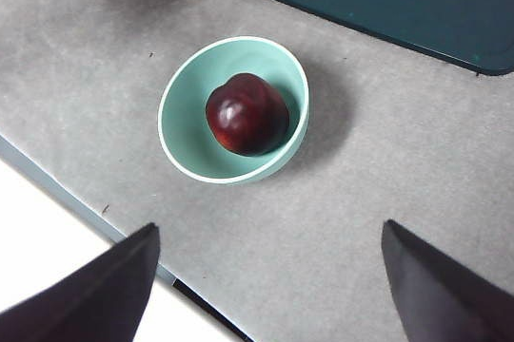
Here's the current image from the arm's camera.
Question: Relative to my gripper, is the teal bowl at [189, 143] on the left or the right?
Answer: Left

Question: Along the line the hand is pointing, how far ahead of the fingertips does the teal bowl at [189, 143] lie? Round it. Write numbers in words.
Answer: Eight inches

